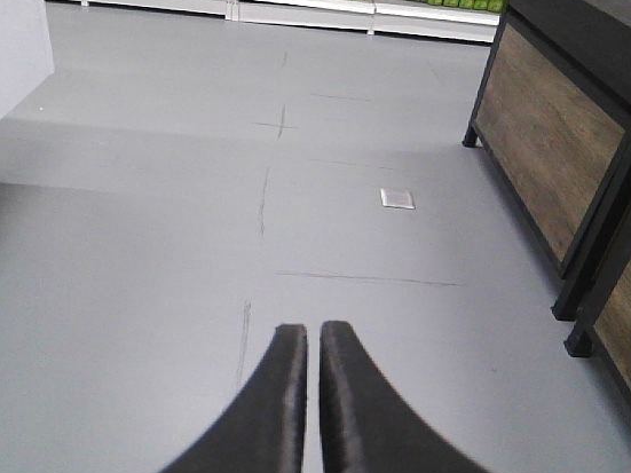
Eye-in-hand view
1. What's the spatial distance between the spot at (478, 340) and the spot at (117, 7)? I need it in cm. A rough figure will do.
Approx. 328 cm.
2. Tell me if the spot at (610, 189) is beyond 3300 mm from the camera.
No.
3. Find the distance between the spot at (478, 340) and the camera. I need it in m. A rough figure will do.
Approx. 1.53 m.
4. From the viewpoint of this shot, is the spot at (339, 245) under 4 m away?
Yes.
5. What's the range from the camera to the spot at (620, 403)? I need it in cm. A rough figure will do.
Approx. 134 cm.
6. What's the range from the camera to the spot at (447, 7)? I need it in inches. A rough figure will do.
Approx. 153 in.
